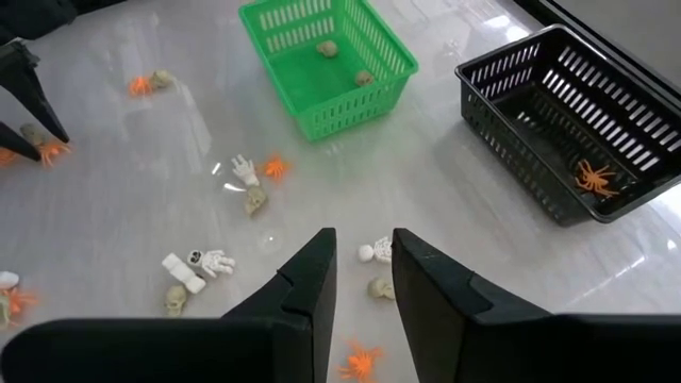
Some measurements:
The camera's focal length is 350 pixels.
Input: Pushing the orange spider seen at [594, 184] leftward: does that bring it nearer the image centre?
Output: yes
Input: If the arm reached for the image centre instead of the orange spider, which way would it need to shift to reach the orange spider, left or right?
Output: right
